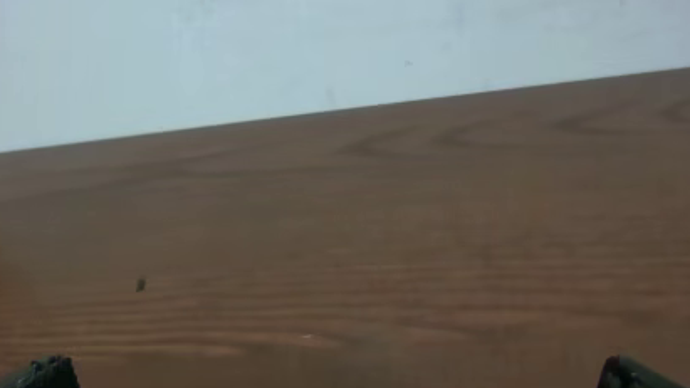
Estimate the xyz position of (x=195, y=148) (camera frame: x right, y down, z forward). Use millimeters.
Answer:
(-161, -49, 583)

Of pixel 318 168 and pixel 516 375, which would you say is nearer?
pixel 516 375

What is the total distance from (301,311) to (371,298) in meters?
0.046

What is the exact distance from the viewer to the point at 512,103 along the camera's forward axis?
1.853ft

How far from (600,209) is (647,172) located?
66 mm

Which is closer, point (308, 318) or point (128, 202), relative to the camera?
point (308, 318)

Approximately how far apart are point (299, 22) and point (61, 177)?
0.300m

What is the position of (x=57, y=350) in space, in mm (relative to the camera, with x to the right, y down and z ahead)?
(-188, 102, 349)

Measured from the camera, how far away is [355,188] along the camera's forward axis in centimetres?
46.8

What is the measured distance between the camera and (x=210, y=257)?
41.3 centimetres

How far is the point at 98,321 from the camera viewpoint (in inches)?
14.49

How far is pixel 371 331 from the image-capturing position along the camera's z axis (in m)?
0.328

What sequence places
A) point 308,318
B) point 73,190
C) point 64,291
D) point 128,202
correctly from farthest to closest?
point 73,190 > point 128,202 > point 64,291 > point 308,318

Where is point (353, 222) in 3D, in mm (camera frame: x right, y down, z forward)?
(6, 22, 427)

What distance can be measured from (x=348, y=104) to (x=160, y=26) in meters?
0.215

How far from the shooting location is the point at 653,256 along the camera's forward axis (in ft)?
1.149

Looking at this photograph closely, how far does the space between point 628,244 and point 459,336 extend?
0.454 feet

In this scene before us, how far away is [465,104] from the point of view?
0.577 m

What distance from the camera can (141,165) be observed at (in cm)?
56.5

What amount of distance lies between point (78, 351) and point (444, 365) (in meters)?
0.231

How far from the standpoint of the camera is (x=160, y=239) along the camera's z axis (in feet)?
1.453

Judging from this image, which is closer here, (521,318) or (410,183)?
(521,318)

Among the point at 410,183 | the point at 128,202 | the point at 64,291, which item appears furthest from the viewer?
the point at 128,202
